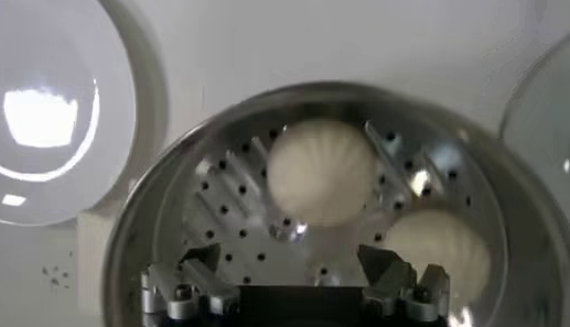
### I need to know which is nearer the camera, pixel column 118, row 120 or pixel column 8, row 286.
pixel column 118, row 120

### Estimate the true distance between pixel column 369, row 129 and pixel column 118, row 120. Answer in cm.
about 29.2 cm

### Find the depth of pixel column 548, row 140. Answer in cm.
about 40.5 cm

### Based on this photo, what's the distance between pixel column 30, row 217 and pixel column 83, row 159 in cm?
about 11.2 cm

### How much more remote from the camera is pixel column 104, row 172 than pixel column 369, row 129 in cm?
about 15.6 cm

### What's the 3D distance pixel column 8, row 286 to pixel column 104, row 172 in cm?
about 25.0 cm

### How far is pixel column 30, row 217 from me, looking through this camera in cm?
about 45.1 cm

